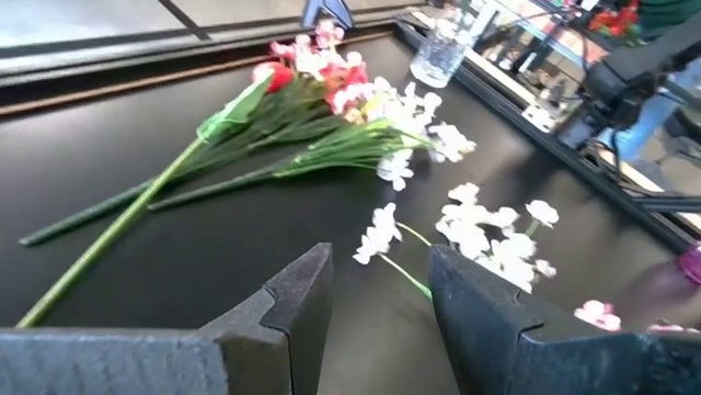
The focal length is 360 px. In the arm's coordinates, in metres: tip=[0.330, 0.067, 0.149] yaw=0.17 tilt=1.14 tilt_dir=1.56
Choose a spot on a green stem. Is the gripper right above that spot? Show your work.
Green stem: at (400, 224)
Going straight down, the gripper lands: below the picture
Gap right in the picture ≈ 0.097 m
Gap up in the picture ≈ 0.159 m
Picture right, in the arm's axes = (cos(yaw), sin(yaw)) = (cos(0.17), sin(0.17)) = (0.986, 0.169)
Picture up, in the arm's axes = (-sin(yaw), cos(yaw)) = (-0.169, 0.986)
Move = gap right × picture right + gap up × picture up = 0.097 × (0.986, 0.169) + 0.159 × (-0.169, 0.986) = (0.069, 0.173) m
New position = tip + move = (0.330, 0.067) + (0.069, 0.173) = (0.399, 0.240) m
Distance to move = √(0.069² + 0.173²) = 0.186 m
Lined up (within 0.02 m)? 0.186 ≥ 0.02, so no
